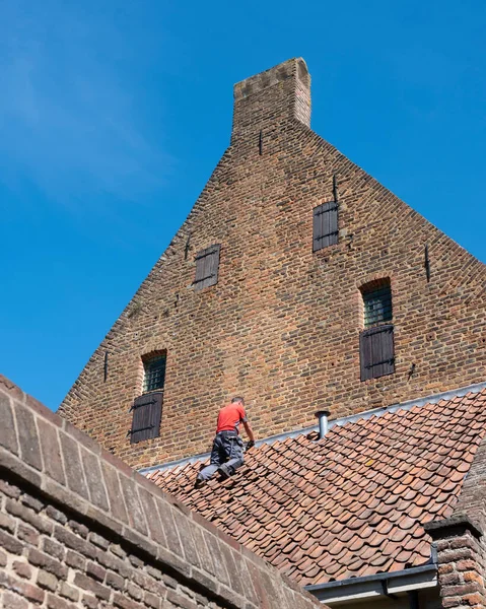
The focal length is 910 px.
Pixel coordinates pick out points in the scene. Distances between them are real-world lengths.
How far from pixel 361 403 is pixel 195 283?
5.21 m

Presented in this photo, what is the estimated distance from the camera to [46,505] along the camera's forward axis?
4.90 metres

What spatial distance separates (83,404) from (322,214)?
6249mm

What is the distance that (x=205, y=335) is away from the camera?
1731 cm

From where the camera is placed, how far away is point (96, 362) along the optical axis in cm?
1892

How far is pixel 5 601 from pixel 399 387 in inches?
402

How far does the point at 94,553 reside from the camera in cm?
518

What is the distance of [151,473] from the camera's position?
1582 centimetres

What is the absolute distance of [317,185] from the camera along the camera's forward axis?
17.2 meters

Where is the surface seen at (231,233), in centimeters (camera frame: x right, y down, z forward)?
(-22, -142, 1817)

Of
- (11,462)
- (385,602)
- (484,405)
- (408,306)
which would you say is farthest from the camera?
(408,306)

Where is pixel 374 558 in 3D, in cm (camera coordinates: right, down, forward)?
(133, 257, 915)

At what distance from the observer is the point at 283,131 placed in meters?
18.4

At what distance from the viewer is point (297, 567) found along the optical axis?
9727mm

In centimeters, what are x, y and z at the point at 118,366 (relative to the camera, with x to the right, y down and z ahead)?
(-255, 127, 1847)

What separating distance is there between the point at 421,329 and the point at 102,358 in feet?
24.0

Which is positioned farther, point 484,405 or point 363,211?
point 363,211

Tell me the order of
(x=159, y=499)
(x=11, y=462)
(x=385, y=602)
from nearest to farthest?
(x=11, y=462) < (x=159, y=499) < (x=385, y=602)

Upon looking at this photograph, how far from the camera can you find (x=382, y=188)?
1628cm

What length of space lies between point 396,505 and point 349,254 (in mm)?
6686

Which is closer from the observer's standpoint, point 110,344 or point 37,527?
point 37,527

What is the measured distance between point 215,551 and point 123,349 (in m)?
12.5

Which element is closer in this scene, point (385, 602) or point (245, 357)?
point (385, 602)
